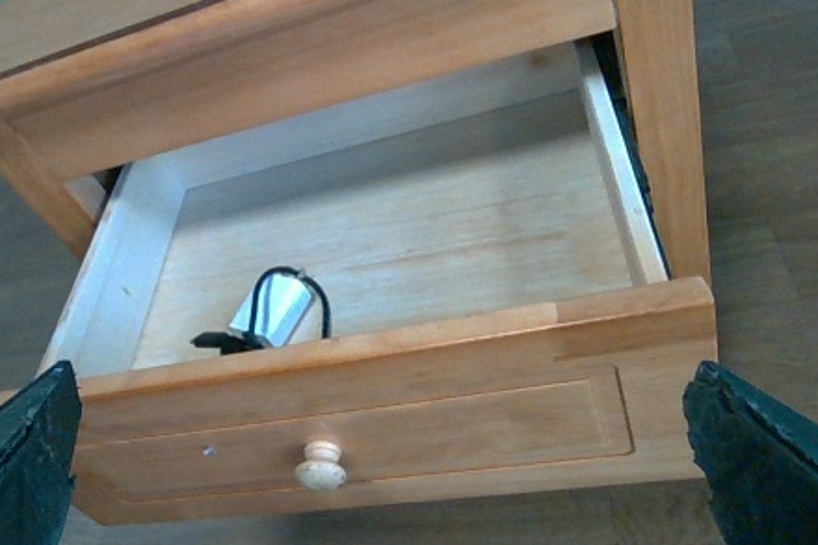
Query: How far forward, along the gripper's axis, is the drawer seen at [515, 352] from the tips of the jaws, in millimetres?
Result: 158
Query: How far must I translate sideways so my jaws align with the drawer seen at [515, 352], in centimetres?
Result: right by 7.6
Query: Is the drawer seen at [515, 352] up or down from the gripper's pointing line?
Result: down
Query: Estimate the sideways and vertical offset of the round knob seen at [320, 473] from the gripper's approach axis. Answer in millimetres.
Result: left by 3; down by 218
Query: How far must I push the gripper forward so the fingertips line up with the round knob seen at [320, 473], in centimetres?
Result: 17.1
